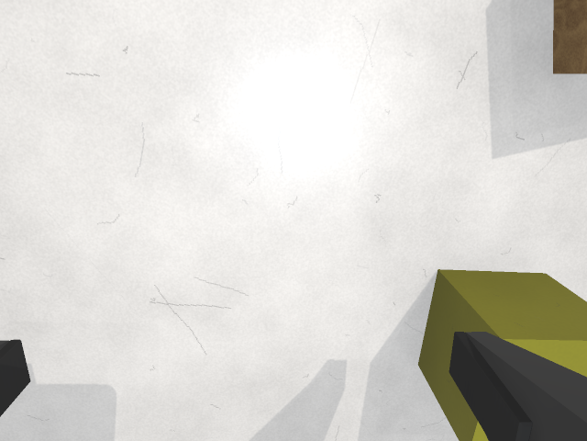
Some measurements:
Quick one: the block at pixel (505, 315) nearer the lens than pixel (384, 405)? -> Yes.
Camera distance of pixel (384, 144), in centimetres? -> ~12.5 centimetres.
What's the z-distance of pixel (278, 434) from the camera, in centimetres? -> ~16.0 centimetres.
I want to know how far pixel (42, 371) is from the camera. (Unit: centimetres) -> ~14.3 centimetres.
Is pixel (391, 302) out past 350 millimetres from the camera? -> No.
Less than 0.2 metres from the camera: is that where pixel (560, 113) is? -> Yes.
